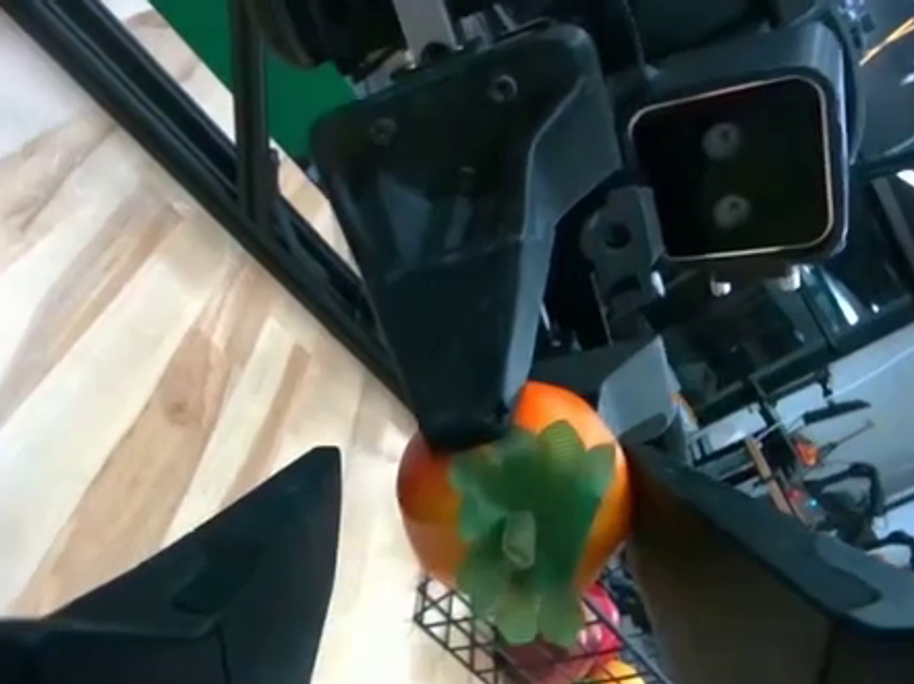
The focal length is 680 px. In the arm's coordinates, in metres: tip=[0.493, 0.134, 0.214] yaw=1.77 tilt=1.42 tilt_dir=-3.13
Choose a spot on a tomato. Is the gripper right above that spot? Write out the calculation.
Tomato: at (552, 405)
Where the gripper would land: (497, 480)
Gap right in the picture: about -0.010 m (measured in the arm's xy plane; from this camera angle, the point appears right of the landing spot)
Gap up in the picture: about -0.004 m
Picture right, in the arm's axes = (cos(yaw), sin(yaw)) = (cos(1.77), sin(1.77)) = (-0.198, 0.980)
Picture up, in the arm's axes = (-sin(yaw), cos(yaw)) = (-0.980, -0.198)
Move = gap right * picture right + gap up * picture up = -0.010 * (-0.198, 0.980) + (-0.004) * (-0.980, -0.198) = (0.006, -0.009) m
Target = tip + move = (0.493, 0.134) + (0.006, -0.009) = (0.499, 0.125) m
Length of the move = sqrt(0.006^2 + (-0.009)^2) = 0.011 m
Lined up (within 0.02 m)? 0.011 < 0.02, so yes
